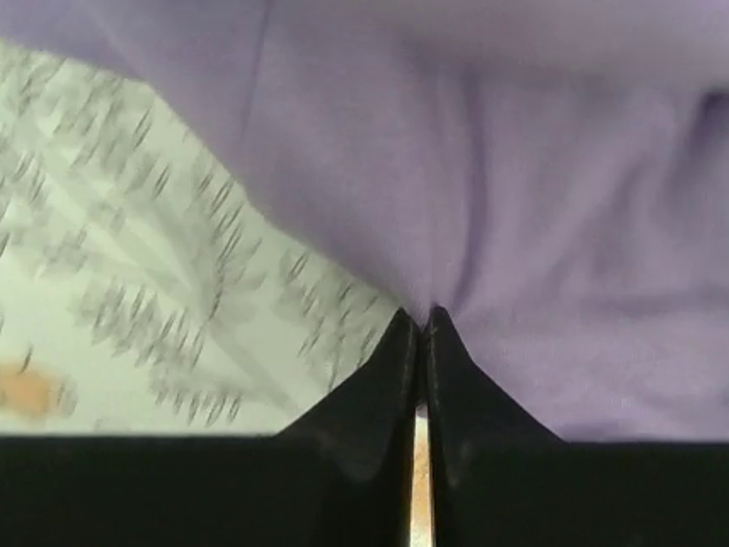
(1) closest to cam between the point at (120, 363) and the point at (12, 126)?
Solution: The point at (12, 126) is the nearer one.
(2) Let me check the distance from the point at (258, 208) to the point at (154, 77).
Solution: About 1.3 inches, straight-line.
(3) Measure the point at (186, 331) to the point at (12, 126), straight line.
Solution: They're about 2.3 inches apart.
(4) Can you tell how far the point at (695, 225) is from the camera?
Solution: It's 5.5 inches away.
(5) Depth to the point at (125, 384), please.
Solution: Somewhere near 6.8 inches.
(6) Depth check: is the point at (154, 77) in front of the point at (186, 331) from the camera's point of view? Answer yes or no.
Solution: Yes
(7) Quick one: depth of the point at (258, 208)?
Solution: The point at (258, 208) sits about 5.9 inches away.
